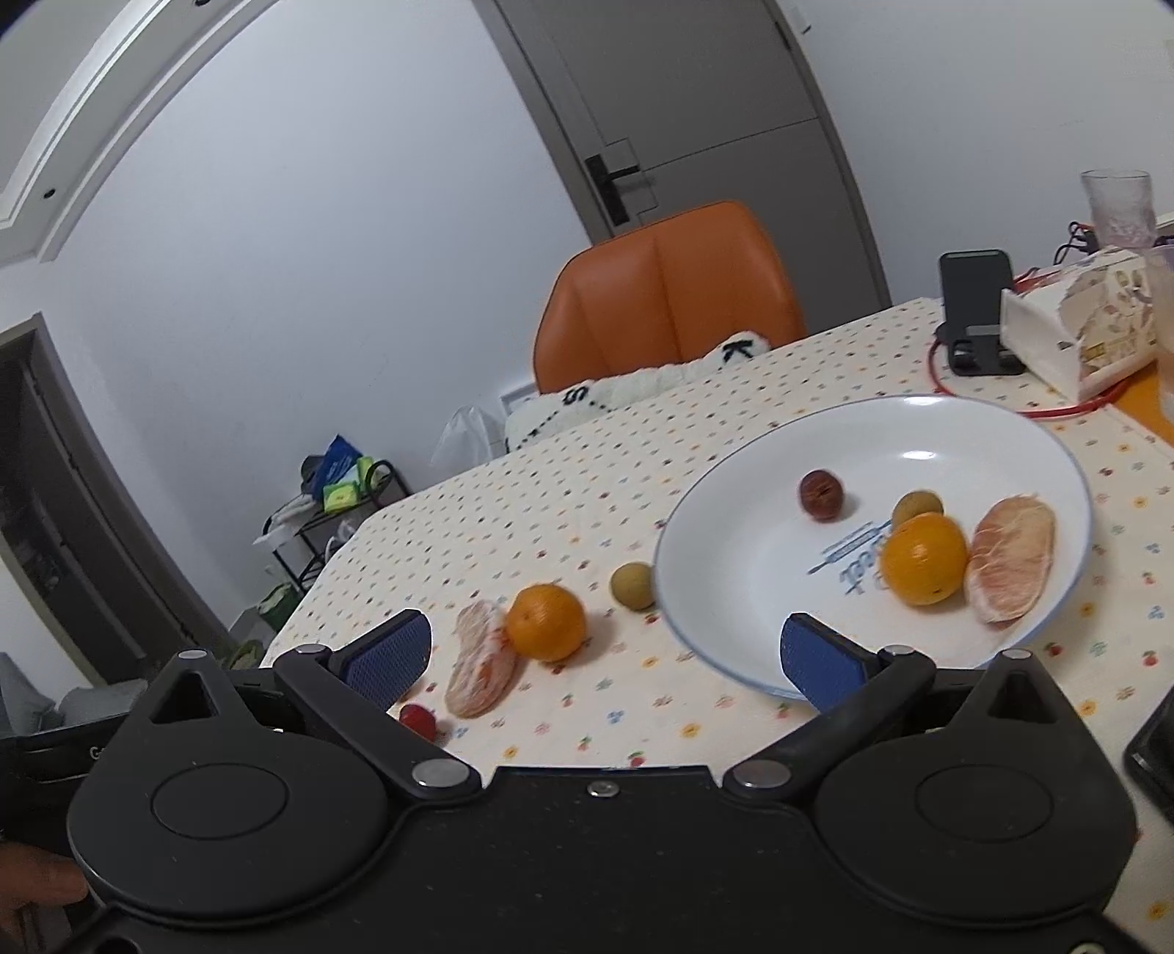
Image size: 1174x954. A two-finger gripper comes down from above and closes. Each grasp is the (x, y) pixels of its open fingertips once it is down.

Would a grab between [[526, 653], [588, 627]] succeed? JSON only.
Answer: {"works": false, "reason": "too_narrow"}

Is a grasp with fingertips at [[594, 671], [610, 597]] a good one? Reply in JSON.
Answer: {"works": false, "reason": "slips"}

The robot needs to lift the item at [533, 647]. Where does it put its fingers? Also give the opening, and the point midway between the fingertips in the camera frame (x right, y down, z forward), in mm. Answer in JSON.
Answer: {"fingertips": [[503, 671], [605, 600]], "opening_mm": 68, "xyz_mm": [-26, 82, 288]}

